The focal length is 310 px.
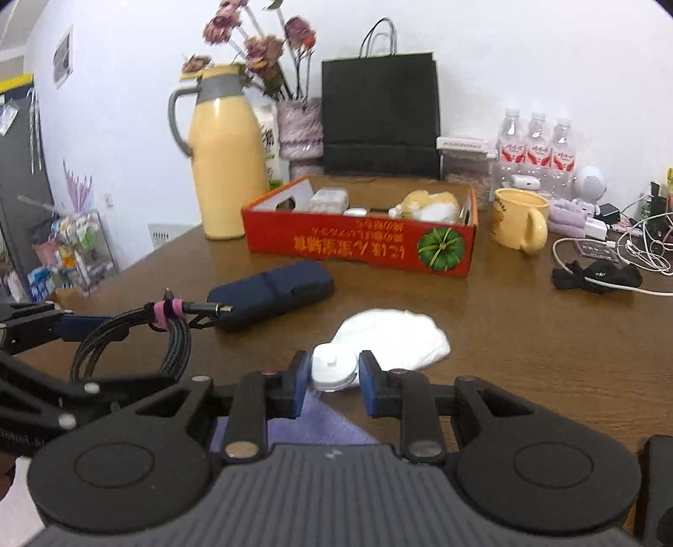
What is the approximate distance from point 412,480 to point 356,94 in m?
0.67

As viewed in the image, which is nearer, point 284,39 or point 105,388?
point 105,388

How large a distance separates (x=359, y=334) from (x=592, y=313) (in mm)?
285

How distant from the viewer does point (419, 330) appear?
0.900ft

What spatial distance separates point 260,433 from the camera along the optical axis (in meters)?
0.06

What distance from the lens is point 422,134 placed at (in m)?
0.56

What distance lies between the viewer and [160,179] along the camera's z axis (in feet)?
3.57

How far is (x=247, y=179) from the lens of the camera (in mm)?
505

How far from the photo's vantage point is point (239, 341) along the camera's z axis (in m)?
0.30

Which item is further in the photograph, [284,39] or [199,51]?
[199,51]

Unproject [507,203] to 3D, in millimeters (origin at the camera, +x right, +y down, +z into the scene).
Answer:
(257, -116, 413)

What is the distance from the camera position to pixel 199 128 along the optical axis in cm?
44.6

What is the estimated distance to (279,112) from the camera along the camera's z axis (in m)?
0.64

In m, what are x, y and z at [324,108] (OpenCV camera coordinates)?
(-0.026, -0.376, 0.612)

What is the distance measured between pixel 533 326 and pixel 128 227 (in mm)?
1686

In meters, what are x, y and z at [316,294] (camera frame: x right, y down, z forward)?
(-0.021, 0.015, 0.338)

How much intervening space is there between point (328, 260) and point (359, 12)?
621 millimetres

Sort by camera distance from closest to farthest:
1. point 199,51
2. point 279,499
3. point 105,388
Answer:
1. point 279,499
2. point 105,388
3. point 199,51

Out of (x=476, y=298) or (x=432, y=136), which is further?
(x=432, y=136)

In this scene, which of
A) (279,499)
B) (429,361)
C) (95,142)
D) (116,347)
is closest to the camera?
(279,499)

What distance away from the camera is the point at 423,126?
548 millimetres

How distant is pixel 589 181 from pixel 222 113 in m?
0.73

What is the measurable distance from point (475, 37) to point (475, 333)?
0.64 meters
